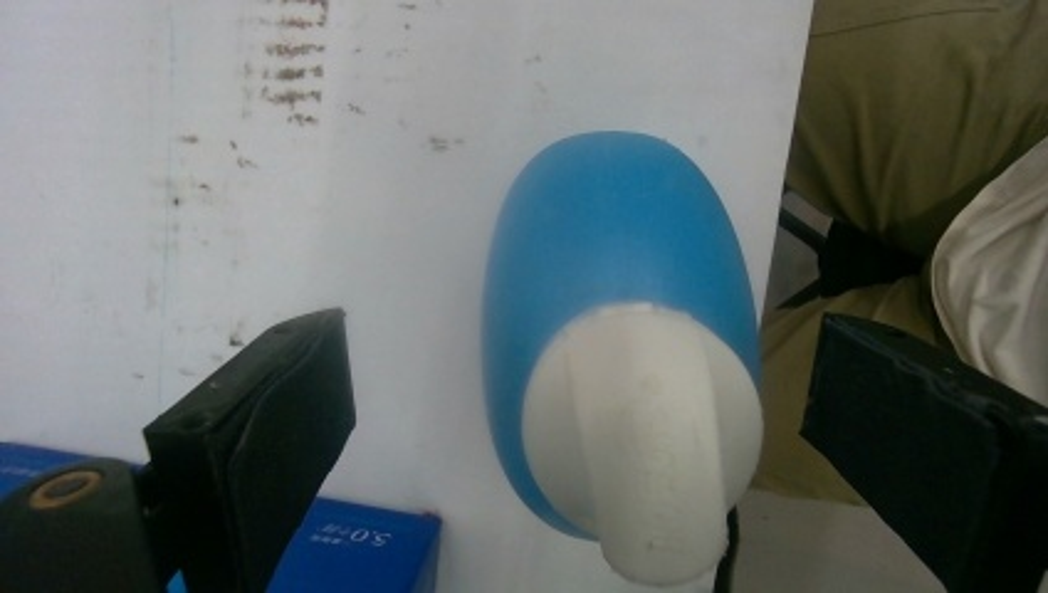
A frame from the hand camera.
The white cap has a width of 3.1 cm.
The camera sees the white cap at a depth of 6.7 cm.
